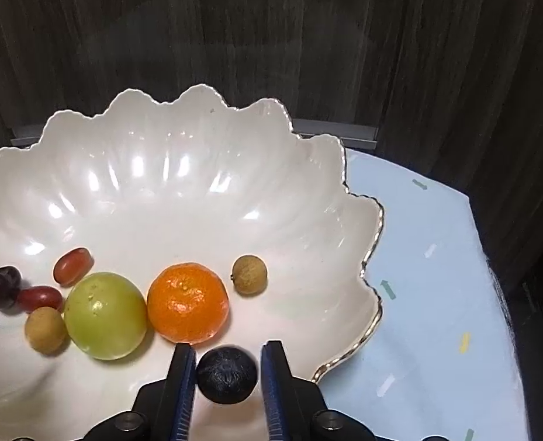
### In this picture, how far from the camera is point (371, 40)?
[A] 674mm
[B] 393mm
B

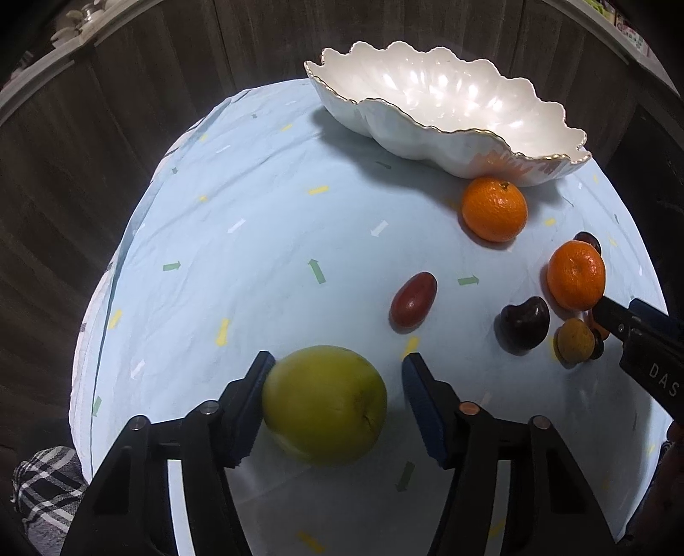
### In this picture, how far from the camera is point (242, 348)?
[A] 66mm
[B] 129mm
B

